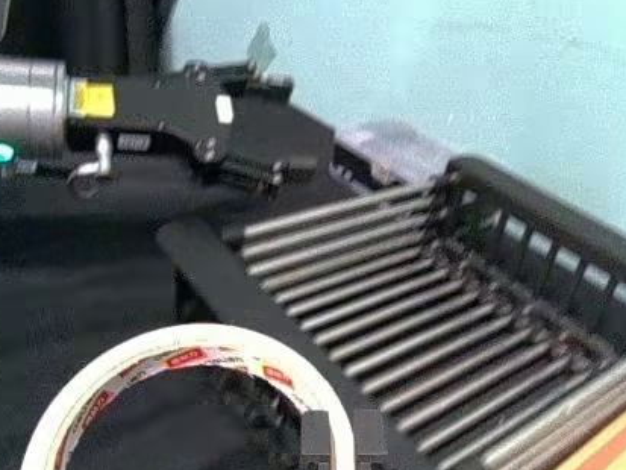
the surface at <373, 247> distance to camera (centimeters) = 45.6
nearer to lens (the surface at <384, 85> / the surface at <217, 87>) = surface at <217, 87>
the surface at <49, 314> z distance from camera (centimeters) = 39.7
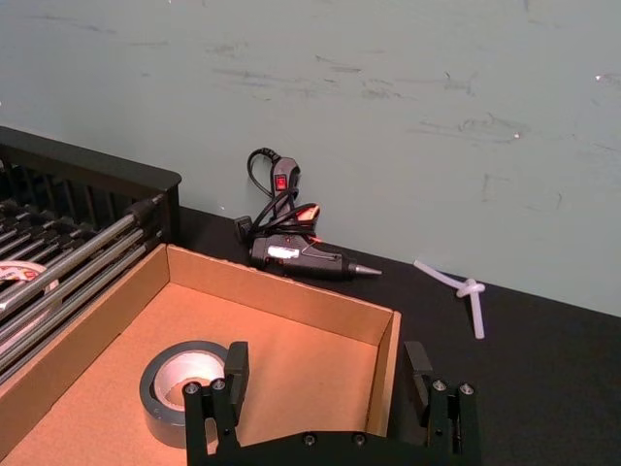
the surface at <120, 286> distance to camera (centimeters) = 27.2
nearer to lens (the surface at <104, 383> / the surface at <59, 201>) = surface at <104, 383>
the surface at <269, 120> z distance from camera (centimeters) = 36.1
